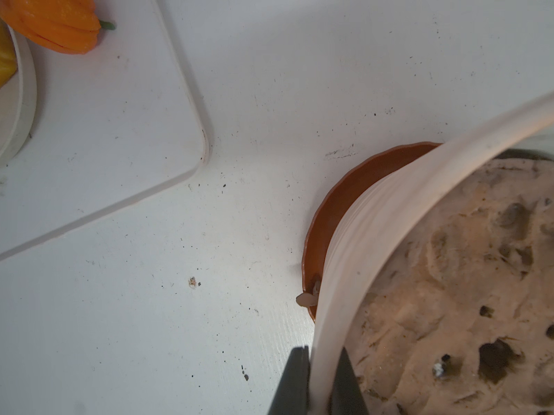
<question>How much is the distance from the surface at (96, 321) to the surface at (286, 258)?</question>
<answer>210 mm</answer>
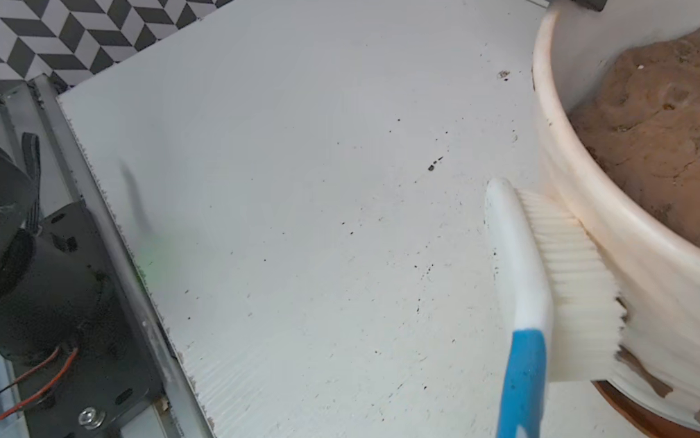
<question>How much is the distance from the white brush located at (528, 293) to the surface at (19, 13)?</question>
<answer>589 mm</answer>
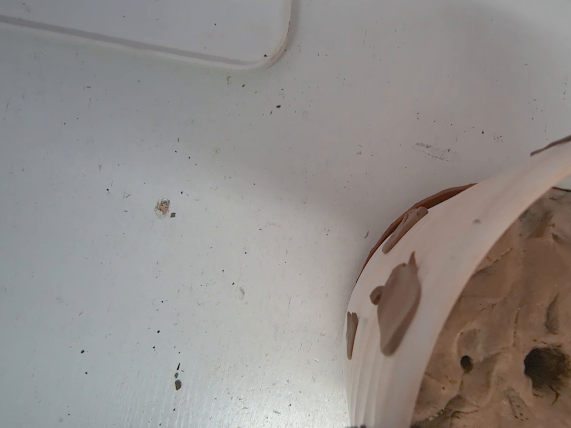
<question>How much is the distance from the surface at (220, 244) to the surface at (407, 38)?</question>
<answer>191 mm</answer>
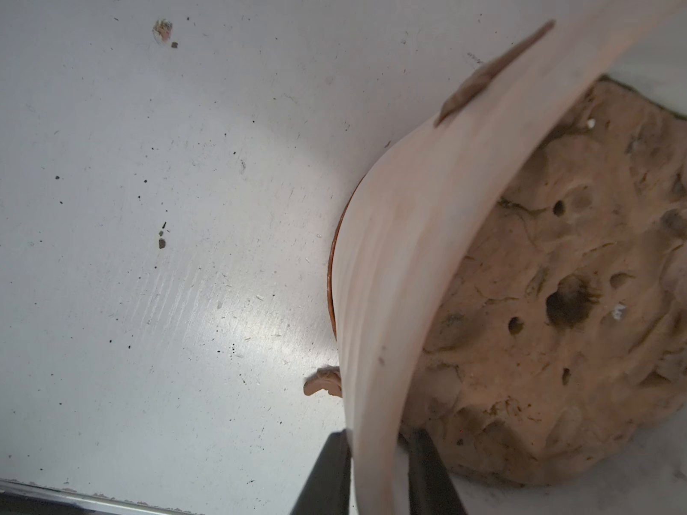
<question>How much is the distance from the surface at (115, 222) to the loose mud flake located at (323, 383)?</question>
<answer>176 mm</answer>
